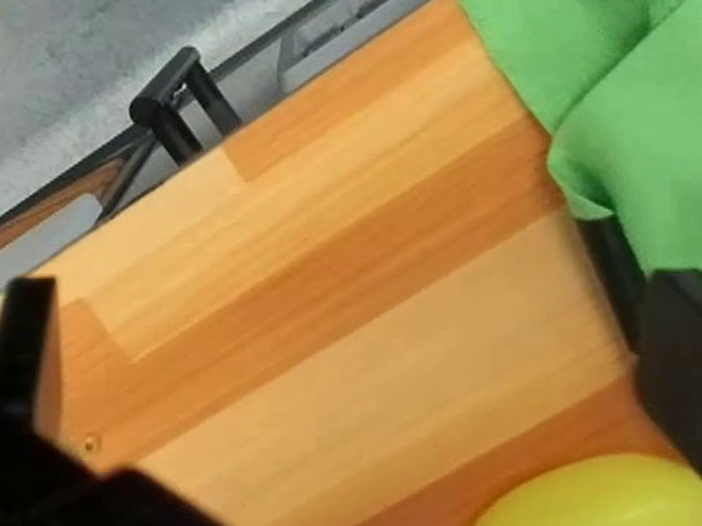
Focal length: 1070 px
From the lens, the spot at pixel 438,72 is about 34.8 cm away.
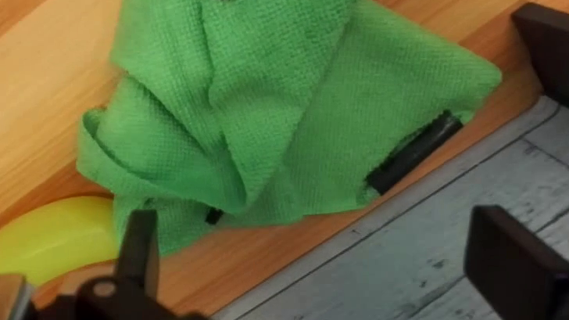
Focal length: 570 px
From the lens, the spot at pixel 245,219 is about 26.9 cm away.
